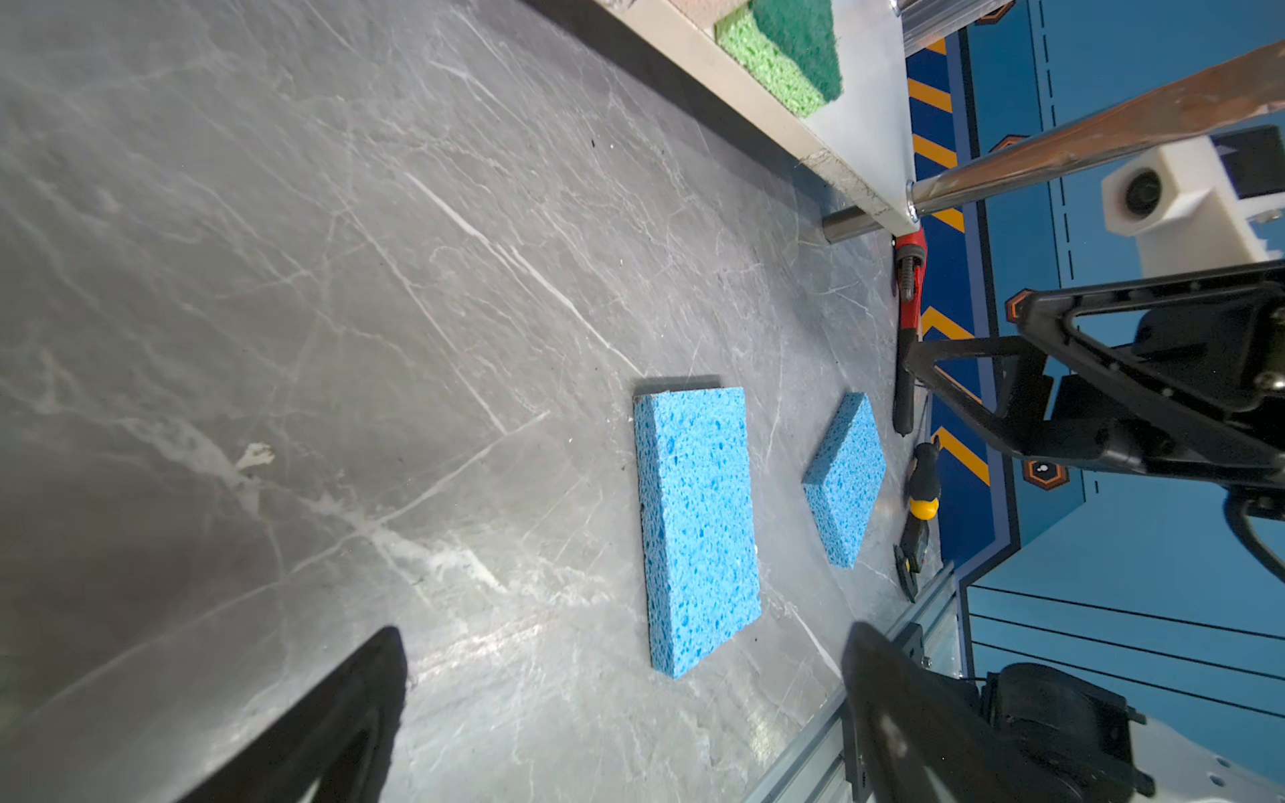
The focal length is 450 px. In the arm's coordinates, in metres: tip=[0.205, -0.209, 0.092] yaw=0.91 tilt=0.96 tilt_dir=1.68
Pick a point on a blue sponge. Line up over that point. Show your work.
Blue sponge: pixel (693, 453)
Going straight down, the gripper lands at: (461, 581)
Offset right in the picture ≈ 0.111 m
Offset up in the picture ≈ 0.040 m
Picture right, in the arm's axes = (cos(yaw), sin(yaw)) = (cos(0.91), sin(0.91)) = (0.614, 0.790)
Picture up, in the arm's axes = (-sin(yaw), cos(yaw)) = (-0.790, 0.614)
Move = offset right × picture right + offset up × picture up = 0.111 × (0.614, 0.790) + 0.040 × (-0.790, 0.614) = (0.037, 0.112) m
Goal = tip + move = (0.205, -0.209) + (0.037, 0.112) = (0.242, -0.097) m
Length of the move = √(0.037² + 0.112²) = 0.118 m
Lined up already (within 0.02 m)? 0.118 ≥ 0.02, so no
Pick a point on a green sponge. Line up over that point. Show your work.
Green sponge: pixel (738, 35)
Going straight down, the gripper lands at: (461, 581)
Offset right in the picture ≈ 0.057 m
Offset up in the picture ≈ 0.177 m
Picture right, in the arm's axes = (cos(yaw), sin(yaw)) = (cos(0.91), sin(0.91)) = (0.614, 0.790)
Picture up, in the arm's axes = (-sin(yaw), cos(yaw)) = (-0.790, 0.614)
Move = offset right × picture right + offset up × picture up = 0.057 × (0.614, 0.790) + 0.177 × (-0.790, 0.614) = (-0.105, 0.154) m
Goal = tip + move = (0.205, -0.209) + (-0.105, 0.154) = (0.100, -0.055) m
Length of the move = √((-0.105)² + 0.154²) = 0.186 m
Lined up already (within 0.02 m)? 0.186 ≥ 0.02, so no
